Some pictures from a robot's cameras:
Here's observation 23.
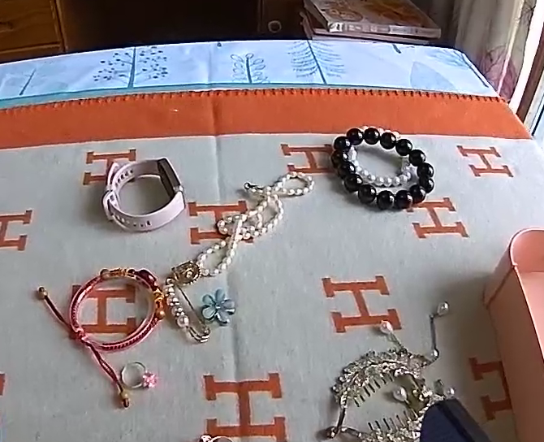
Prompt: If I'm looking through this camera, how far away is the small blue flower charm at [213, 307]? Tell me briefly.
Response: 12.5 inches from the camera.

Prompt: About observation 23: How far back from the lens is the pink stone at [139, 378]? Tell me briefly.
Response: Approximately 11.1 inches.

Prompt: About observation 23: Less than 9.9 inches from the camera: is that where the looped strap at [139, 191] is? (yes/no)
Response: no

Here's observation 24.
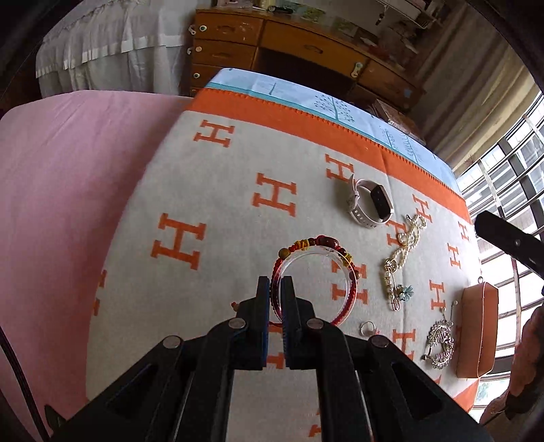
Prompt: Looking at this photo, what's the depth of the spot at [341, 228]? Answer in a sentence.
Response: Its depth is about 8.9 inches.

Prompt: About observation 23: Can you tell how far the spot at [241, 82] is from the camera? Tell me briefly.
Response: 20.4 inches.

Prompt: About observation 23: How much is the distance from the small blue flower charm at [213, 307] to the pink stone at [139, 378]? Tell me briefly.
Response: Best guess: 2.6 inches.

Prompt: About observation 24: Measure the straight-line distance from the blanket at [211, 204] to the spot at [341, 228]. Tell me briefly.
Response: Around 5.6 inches.

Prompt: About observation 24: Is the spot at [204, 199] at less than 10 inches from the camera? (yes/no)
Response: yes

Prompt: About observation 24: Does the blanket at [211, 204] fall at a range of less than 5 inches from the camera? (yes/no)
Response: no

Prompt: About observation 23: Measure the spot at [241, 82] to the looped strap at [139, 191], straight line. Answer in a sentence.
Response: I get 7.6 inches.

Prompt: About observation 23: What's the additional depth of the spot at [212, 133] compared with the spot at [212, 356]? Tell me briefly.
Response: Around 6.0 inches deeper.

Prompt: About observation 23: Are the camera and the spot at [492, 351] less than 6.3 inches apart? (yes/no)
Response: no

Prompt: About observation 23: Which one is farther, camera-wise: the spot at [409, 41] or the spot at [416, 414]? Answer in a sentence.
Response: It's the spot at [409, 41].

